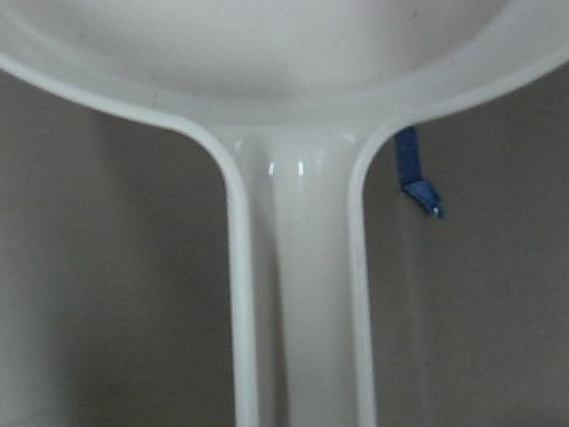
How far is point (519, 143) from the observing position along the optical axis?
0.298 metres

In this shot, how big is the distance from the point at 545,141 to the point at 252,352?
8.14 inches

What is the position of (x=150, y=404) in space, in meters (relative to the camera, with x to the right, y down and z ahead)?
(-0.058, 0.082, 0.281)

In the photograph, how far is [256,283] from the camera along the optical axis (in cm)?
14.8

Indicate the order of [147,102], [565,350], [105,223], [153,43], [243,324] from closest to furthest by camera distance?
[243,324] → [147,102] → [153,43] → [105,223] → [565,350]

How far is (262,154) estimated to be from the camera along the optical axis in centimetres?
15.3

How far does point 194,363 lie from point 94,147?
0.332 feet

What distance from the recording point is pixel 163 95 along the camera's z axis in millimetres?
186

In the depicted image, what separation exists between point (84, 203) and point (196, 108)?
12.6cm

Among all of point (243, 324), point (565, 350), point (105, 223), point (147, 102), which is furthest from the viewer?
point (565, 350)

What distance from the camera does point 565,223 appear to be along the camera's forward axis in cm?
30.1

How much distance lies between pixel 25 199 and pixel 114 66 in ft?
0.333

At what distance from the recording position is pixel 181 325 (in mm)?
283

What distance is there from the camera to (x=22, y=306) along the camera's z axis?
27.5 centimetres

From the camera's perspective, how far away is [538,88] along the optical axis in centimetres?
29.9

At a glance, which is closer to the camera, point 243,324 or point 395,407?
point 243,324

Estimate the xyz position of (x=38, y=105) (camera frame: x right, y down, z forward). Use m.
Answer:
(-0.103, -0.045, 0.276)

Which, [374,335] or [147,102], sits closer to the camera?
[147,102]

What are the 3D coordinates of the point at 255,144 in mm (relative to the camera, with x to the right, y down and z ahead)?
(-7, -16, 153)

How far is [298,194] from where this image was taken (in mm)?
153

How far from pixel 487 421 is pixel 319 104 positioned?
18.1 cm

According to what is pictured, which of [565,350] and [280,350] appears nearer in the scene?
[280,350]

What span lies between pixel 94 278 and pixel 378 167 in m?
0.131
